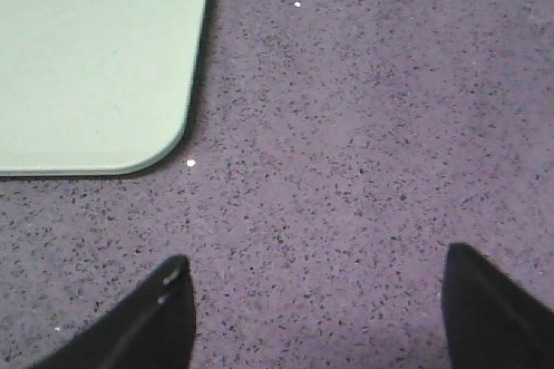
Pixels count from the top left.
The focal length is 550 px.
Prompt: State whether the tray located at column 73, row 32 appears left or right of the gripper.
a: right
b: left
Response: b: left

Prompt: how far ahead along the gripper direction is the tray located at column 73, row 32
a: 266 millimeters
b: 127 millimeters
c: 61 millimeters
Response: a: 266 millimeters

Prompt: My hand camera: how far up or down to the tray located at column 73, row 32 from my aim? No need to be exact.
Response: Up by 10 millimeters

